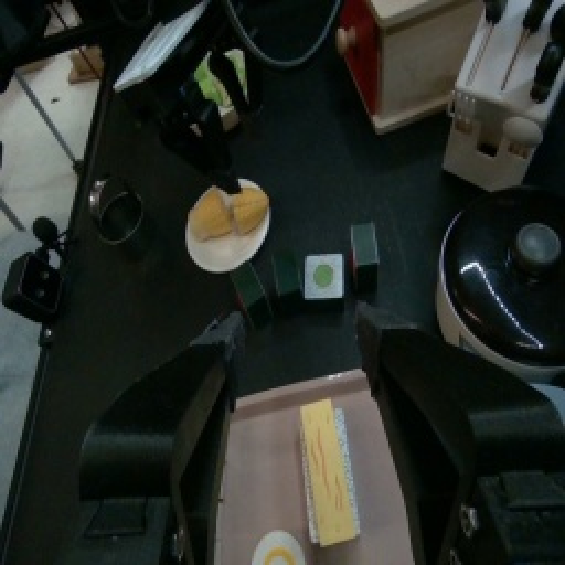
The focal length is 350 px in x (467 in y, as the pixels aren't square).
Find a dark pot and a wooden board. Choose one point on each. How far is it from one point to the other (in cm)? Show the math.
Dark pot: pixel (519, 270), depth: about 23.9 cm
Wooden board: pixel (321, 453), depth: about 25.3 cm
Difference in the image plane: about 17.0 cm
Depth difference = 25.3 - 23.9 = 1.4 cm
Straight-line distance = sqrt(difference in the image plane^2 + depth difference^2) = sqrt(17.0^2 + 1.4^2) = 17.1 cm
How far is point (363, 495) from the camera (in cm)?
26.9
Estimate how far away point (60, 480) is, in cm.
32.0
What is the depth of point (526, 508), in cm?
6.6
